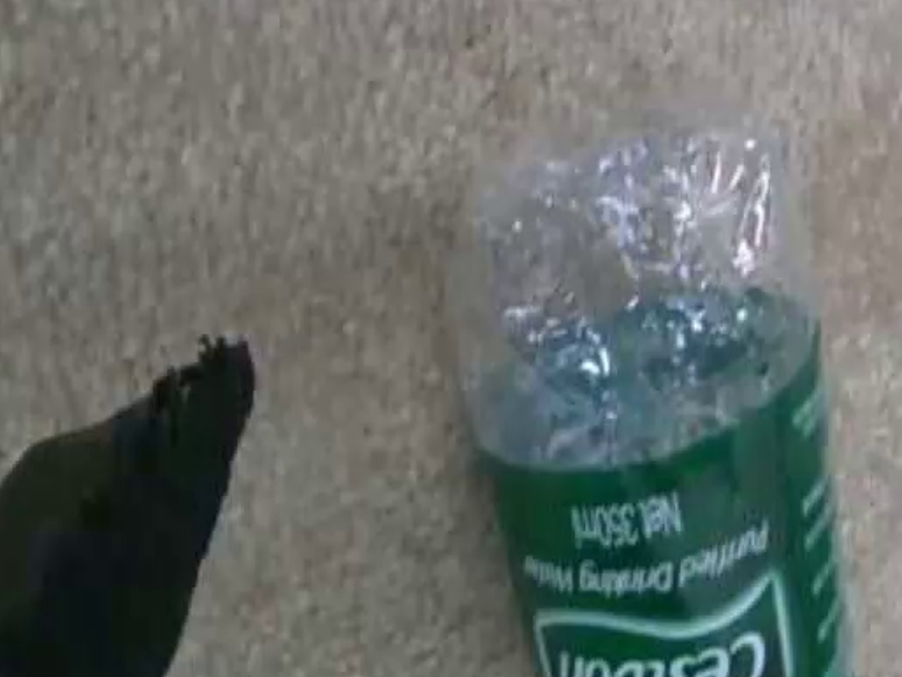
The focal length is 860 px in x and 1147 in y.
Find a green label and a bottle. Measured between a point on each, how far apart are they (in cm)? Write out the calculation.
Green label: at (676, 581), depth ≈ 13.4 cm
Bottle: at (635, 326), depth ≈ 13.1 cm
Offset across the image ≈ 3.0 cm
Depth offset = 13.4 - 13.1 = 0.3 cm
Total distance = √(offset across the image² + depth offset²) = √(3.0² + 0.3²) = 3.0 cm
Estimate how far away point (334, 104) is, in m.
0.163
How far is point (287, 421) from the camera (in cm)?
16.5
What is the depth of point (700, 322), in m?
0.131
